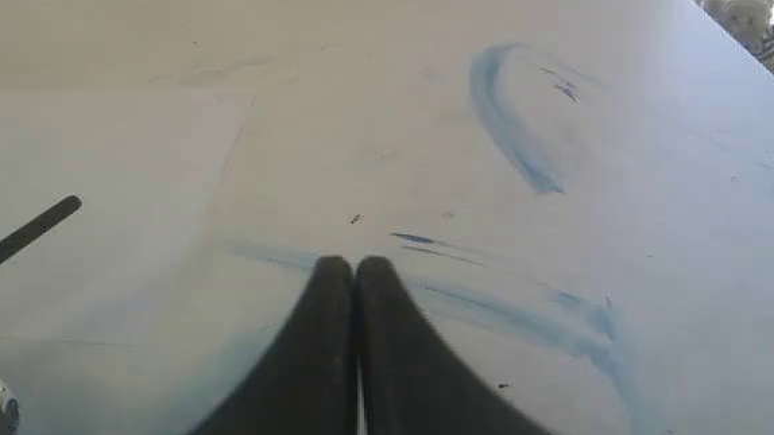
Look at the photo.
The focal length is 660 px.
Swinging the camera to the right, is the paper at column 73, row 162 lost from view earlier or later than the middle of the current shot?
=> earlier
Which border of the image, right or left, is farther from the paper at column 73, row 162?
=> right
